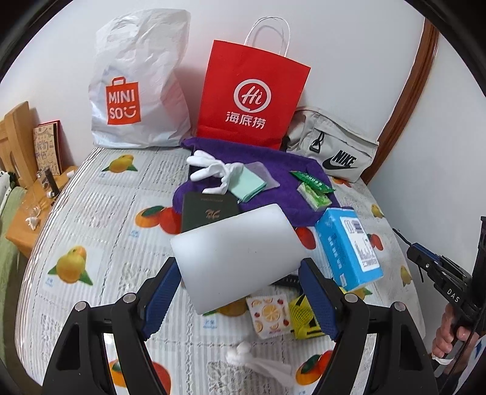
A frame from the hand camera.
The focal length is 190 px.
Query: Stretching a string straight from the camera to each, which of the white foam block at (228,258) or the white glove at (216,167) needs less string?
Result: the white foam block
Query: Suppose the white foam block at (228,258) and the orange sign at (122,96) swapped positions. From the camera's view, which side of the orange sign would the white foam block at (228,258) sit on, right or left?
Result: left
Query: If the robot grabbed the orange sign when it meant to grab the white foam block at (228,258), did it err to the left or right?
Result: left
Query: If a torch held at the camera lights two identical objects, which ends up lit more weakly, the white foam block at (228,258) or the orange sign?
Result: the orange sign
